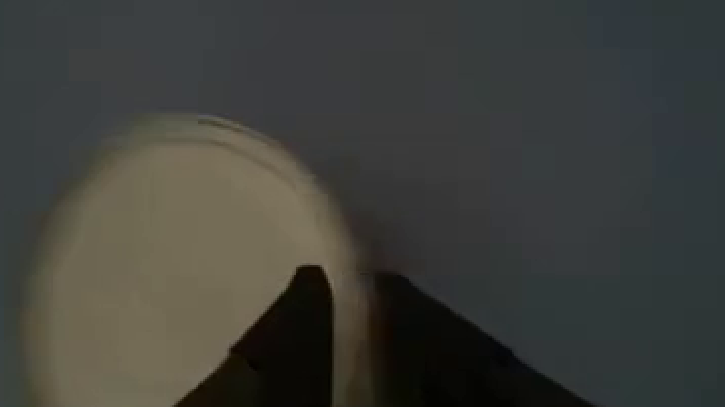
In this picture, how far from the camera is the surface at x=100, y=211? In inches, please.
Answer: That's 5.8in.
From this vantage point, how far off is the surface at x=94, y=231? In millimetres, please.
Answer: 146mm or so.
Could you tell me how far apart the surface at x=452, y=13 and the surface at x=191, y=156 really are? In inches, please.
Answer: It comes to 3.0in.
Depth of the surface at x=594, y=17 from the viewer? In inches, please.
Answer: About 6.2in.
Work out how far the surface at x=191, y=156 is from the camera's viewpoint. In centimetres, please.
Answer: It's about 14.6cm away.
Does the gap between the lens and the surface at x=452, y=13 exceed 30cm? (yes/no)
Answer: No
